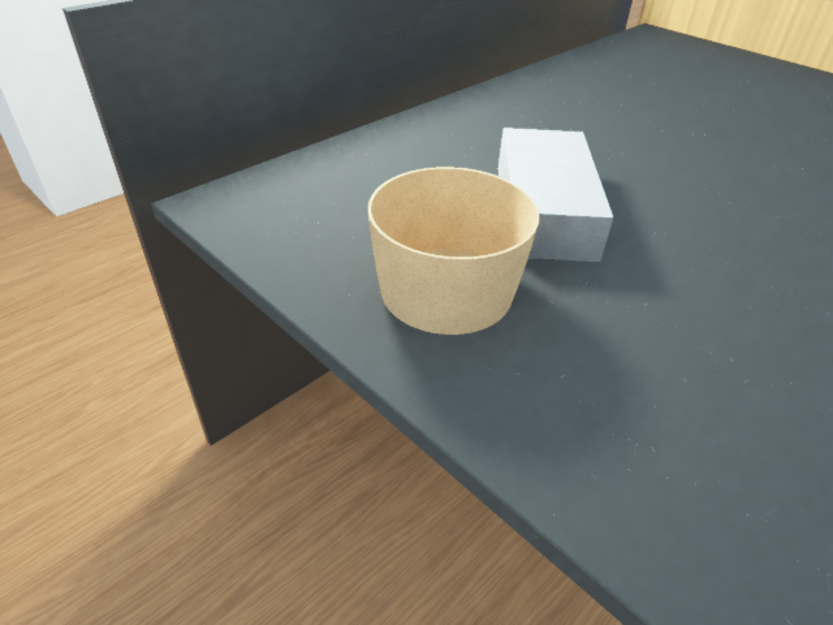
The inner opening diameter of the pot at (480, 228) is 19 centimeters.
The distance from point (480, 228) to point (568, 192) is 14 centimeters.
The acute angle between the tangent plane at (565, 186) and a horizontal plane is 0 deg.
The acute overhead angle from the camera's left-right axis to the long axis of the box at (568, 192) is 87 deg.
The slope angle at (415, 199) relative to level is 84 deg.
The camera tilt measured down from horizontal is 42 deg.
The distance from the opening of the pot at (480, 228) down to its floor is 12 centimeters.
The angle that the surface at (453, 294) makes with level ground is 83 deg.
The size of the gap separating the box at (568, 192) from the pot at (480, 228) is 2 centimeters.
